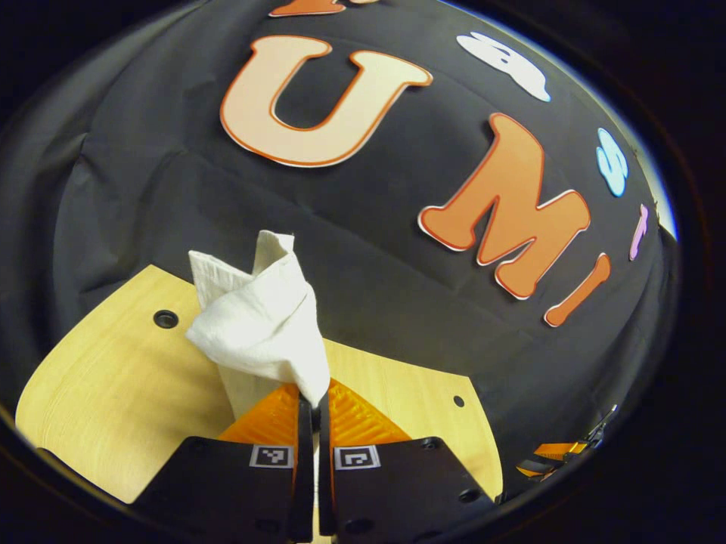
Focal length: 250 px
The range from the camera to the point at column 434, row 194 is 0.376 meters.
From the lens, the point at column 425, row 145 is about 0.324 meters away.
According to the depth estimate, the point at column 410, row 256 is 0.450 meters from the camera.
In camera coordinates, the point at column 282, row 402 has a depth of 0.094 meters.
